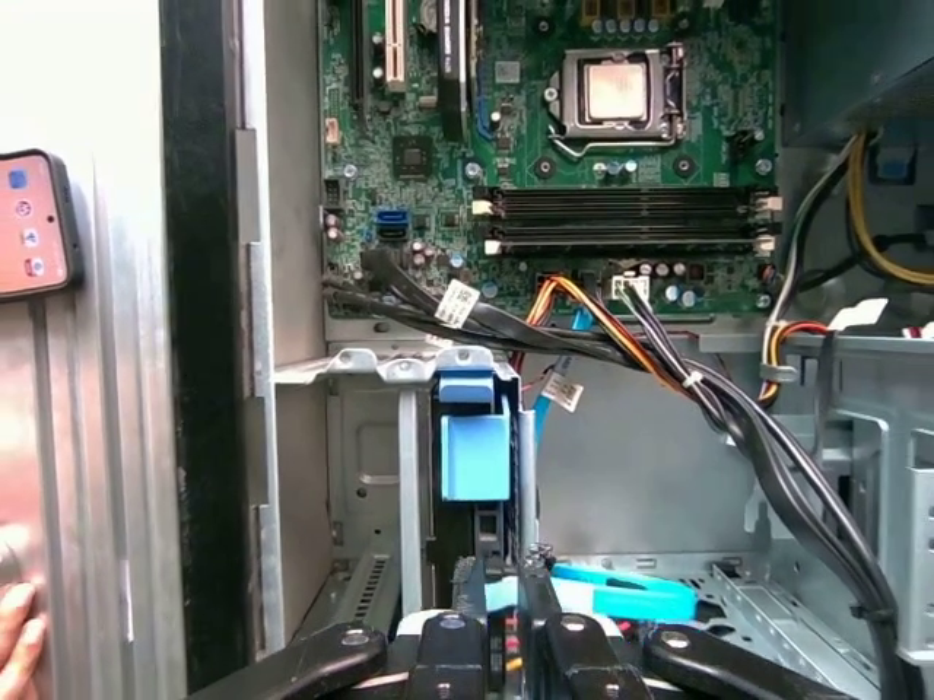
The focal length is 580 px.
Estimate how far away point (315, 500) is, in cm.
29.8
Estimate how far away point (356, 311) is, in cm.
30.7
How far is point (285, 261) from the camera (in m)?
0.253
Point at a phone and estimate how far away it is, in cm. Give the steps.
Pixel: (40, 255)
Opposite edges: (41, 150), (41, 293)
Size in the image = 293 − 150 = 143 px
Actual size ≈ 7.9 cm
Depth = focal length × actual size / size in the image = 580 × 7.9 / 143 = 32.0 cm
